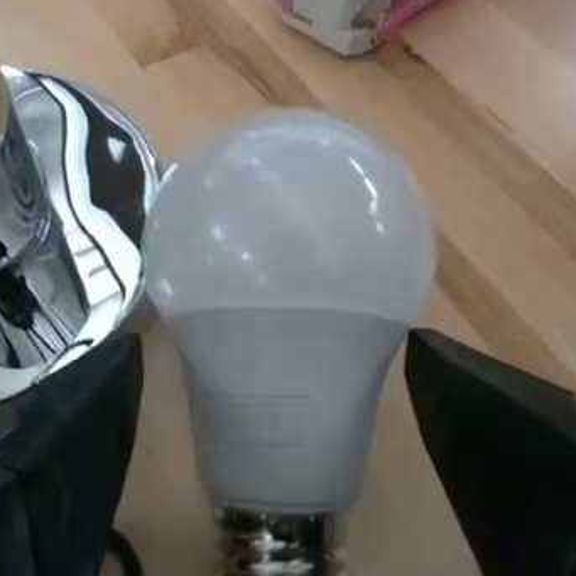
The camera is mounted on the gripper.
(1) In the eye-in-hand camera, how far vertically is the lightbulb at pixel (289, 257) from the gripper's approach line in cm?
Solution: up by 2.5
